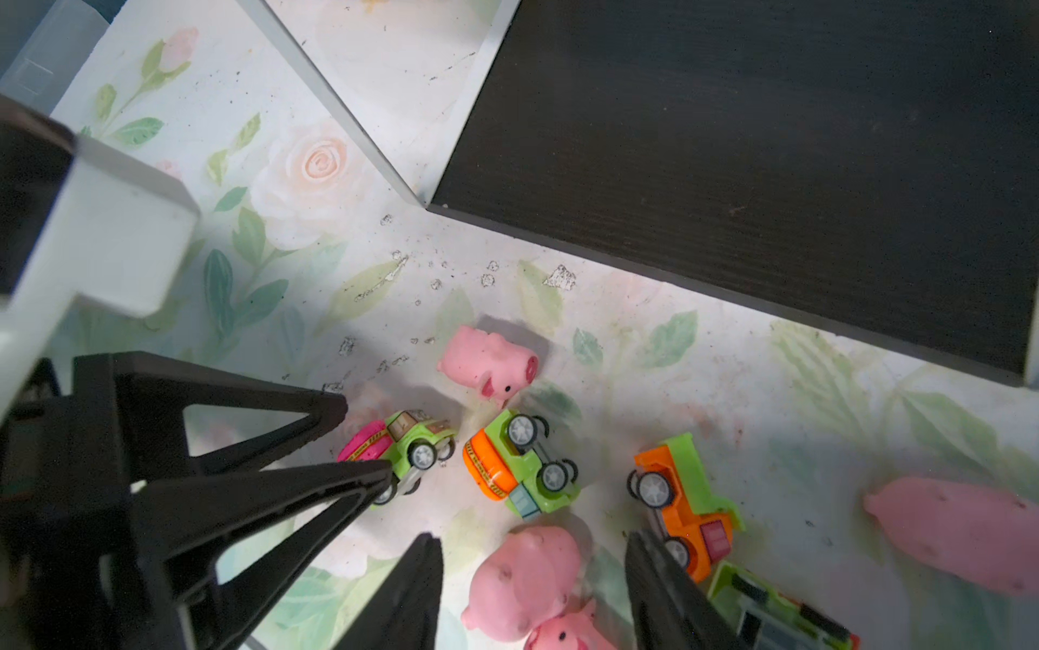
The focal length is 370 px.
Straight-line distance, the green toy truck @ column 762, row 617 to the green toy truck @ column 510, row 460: 4 inches.
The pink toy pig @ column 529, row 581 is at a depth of 6 inches.
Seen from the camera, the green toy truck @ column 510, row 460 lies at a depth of 6 inches.
